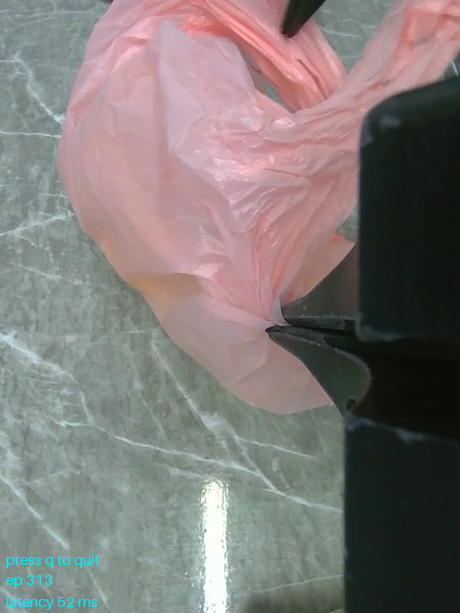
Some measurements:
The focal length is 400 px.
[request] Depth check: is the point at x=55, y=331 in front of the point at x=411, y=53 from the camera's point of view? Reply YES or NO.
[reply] NO
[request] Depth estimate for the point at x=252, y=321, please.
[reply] 15.2 cm
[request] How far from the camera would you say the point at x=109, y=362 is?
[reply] 32.6 cm
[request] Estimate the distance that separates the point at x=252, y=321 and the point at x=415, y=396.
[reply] 10.7 cm
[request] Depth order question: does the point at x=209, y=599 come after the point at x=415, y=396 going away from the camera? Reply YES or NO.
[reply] YES
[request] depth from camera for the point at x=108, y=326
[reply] 33.8 cm
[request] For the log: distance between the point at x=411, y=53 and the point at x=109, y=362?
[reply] 29.2 cm
